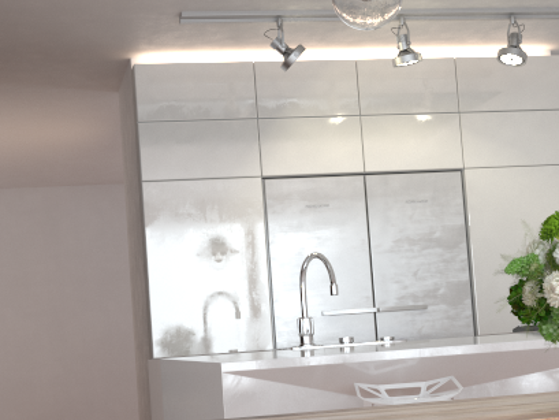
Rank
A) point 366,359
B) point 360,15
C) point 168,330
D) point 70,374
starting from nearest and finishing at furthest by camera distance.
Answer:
point 360,15 → point 366,359 → point 168,330 → point 70,374

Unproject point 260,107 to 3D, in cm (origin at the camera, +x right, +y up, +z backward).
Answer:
(-10, 54, -645)

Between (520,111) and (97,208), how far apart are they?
503 cm

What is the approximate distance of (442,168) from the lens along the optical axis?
6625 mm

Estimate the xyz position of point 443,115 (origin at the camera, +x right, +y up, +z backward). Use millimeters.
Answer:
(896, 513, -6662)

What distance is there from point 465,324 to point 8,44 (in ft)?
9.18

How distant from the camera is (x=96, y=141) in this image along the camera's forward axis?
8.77 meters

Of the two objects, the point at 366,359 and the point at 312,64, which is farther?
the point at 312,64

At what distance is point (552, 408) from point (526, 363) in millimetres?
2105

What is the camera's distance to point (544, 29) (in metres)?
6.52

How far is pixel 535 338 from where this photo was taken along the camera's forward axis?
4652 millimetres

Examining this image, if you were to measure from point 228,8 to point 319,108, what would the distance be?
1006mm

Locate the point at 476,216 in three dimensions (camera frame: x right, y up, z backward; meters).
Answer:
(1.07, -0.04, -6.62)

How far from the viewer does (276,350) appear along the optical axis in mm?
4819

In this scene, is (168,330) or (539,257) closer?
(539,257)

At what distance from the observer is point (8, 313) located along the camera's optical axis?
10.5 m

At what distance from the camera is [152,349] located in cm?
617

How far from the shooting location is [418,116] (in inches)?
261

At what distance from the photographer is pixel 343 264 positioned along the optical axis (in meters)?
6.45

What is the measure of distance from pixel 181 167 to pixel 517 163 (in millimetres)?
1867

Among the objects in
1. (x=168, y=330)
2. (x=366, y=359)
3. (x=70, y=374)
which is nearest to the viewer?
(x=366, y=359)

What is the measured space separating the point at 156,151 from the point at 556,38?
230cm
